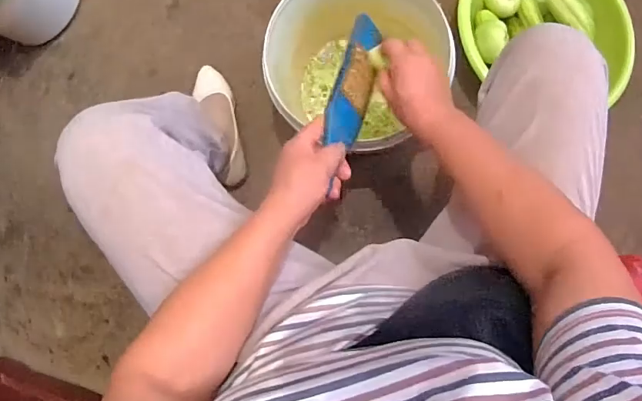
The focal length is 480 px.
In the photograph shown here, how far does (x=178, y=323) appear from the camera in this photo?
0.374 metres

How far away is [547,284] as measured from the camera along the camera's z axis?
33.4cm

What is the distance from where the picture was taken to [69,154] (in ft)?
1.387

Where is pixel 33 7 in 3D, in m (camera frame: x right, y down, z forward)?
(-0.549, -0.352, 0.725)

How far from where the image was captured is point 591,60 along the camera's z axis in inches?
16.79

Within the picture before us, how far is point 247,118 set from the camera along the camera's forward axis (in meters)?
0.836

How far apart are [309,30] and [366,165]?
0.270 meters

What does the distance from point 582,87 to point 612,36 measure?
1.262ft

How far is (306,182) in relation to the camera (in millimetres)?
444

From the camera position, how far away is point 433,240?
0.529 meters

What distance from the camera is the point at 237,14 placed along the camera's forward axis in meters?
0.876

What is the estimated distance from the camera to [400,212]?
2.792 ft

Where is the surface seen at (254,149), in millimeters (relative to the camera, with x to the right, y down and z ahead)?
(-117, -91, 832)

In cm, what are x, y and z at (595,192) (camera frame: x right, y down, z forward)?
(28.4, 0.3, 43.2)
